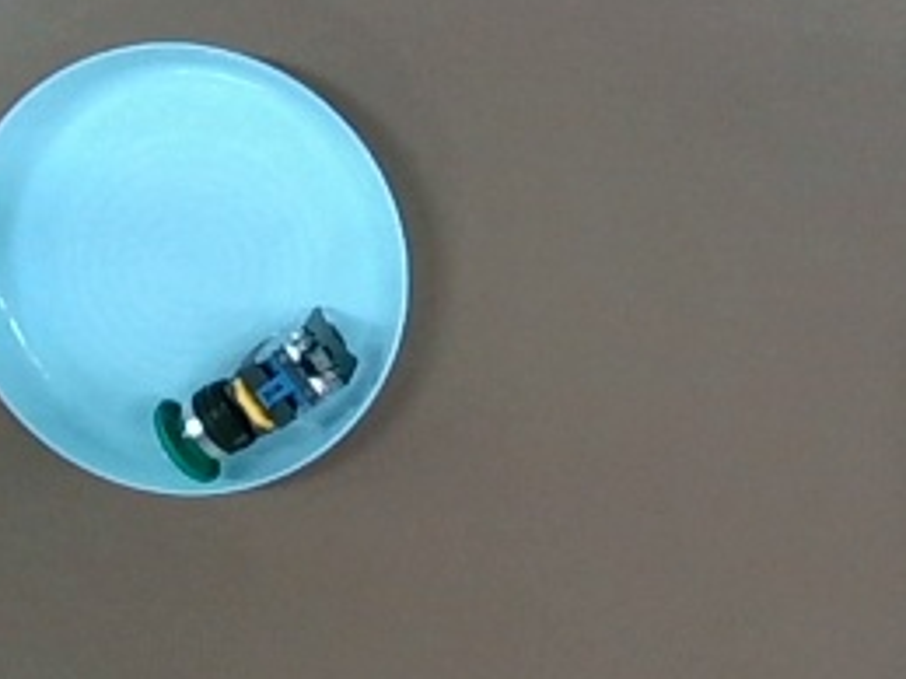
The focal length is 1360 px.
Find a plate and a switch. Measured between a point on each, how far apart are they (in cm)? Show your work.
Plate: pixel (141, 225), depth ≈ 55.6 cm
Switch: pixel (264, 397), depth ≈ 52.7 cm
Offset across the image ≈ 8.8 cm
Depth offset = 55.6 - 52.7 = 2.9 cm
Straight-line distance = √(offset across the image² + depth offset²) = √(8.8² + 2.9²) = 9.3 cm
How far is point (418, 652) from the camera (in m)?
0.587
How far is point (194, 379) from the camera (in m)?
0.565
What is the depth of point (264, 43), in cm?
54.6
